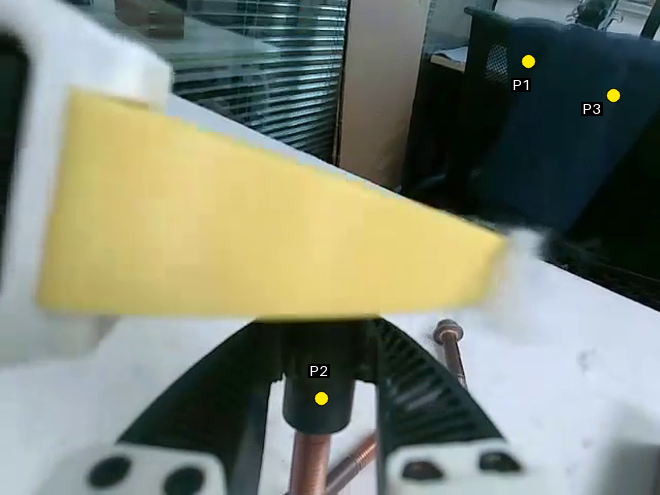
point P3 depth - 43.7 centimetres
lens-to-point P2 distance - 12.2 centimetres
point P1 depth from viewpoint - 47.8 centimetres
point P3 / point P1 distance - 8.9 centimetres
